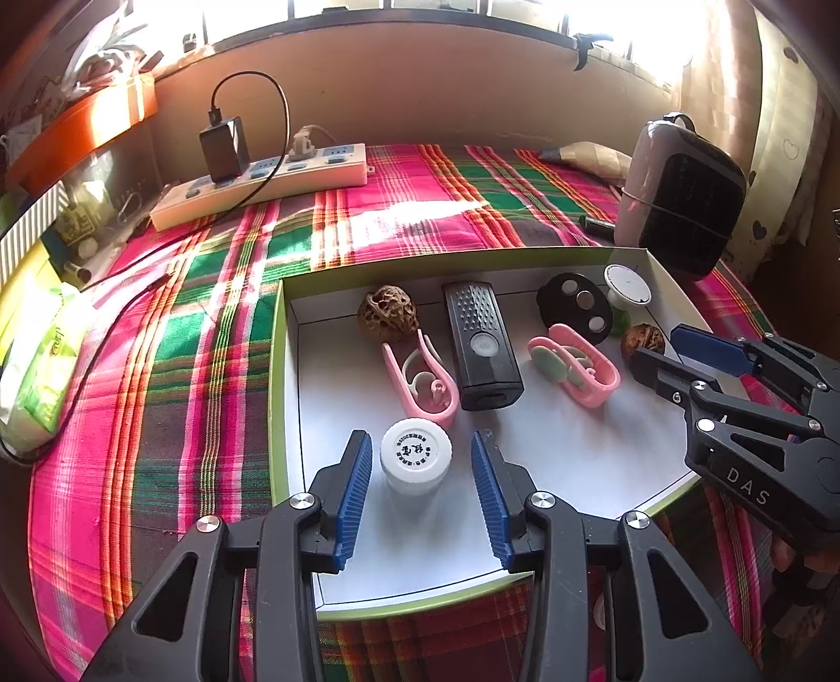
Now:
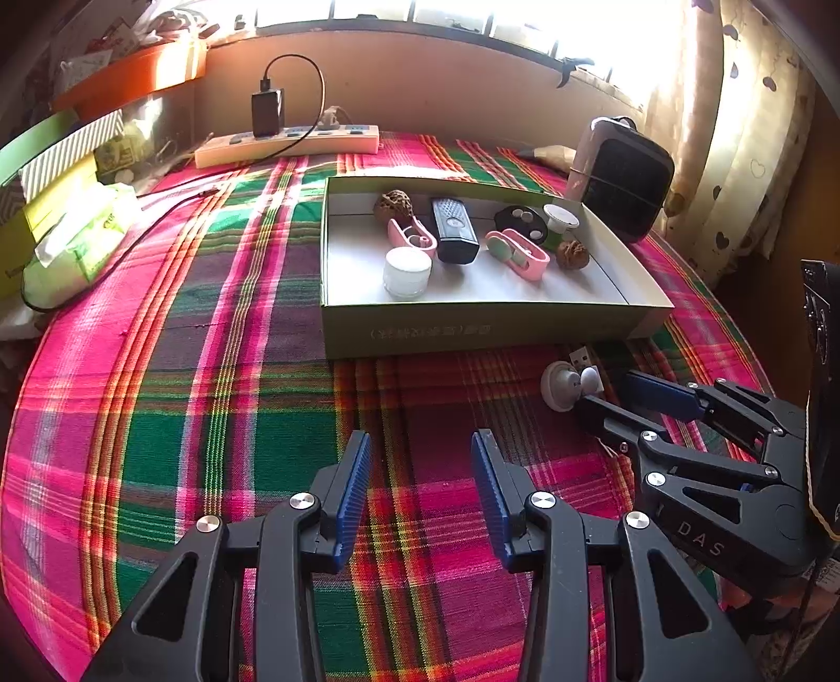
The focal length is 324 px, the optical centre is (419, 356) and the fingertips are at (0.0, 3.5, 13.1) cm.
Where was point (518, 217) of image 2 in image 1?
[572, 297]
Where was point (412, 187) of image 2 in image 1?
[412, 268]
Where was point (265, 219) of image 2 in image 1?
[219, 335]
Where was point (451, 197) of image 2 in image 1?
[474, 278]
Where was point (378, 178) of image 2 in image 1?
[359, 263]
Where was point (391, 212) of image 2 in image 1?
[384, 331]
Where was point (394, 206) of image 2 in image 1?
[386, 322]
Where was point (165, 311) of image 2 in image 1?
[127, 498]
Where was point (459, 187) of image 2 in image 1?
[483, 253]
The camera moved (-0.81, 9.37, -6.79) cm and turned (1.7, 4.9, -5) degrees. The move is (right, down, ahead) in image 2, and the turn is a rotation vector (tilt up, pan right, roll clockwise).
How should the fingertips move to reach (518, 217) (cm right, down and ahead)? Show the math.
Same point in image 1: (572, 297)
Lens distortion: too large to triangulate
Estimated depth: about 24.2 cm
Right of the camera: about 8.2 cm
Down from the camera: about -11.5 cm
From the fingertips = (right, down, depth) - fingertips = (8.2, -11.5, 24.2) - (0.0, 3.5, 13.1) = (8.2, -15.0, 11.1) cm
Would the fingertips close on that exact spot? no
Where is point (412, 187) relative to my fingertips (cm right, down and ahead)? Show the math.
Same point in image 1: (412, 268)
Lens distortion: too large to triangulate
Estimated depth: about 23.1 cm
Right of the camera: about -0.6 cm
Down from the camera: about -13.3 cm
From the fingertips = (right, down, depth) - fingertips = (-0.6, -13.3, 23.1) - (0.0, 3.5, 13.1) = (-0.6, -16.8, 10.0) cm
Would the fingertips close on that exact spot? no
